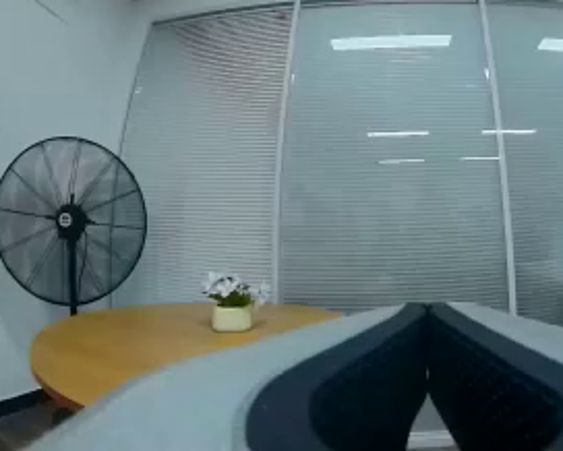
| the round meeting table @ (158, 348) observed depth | 0.90 m |
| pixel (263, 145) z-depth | 1.63 m |
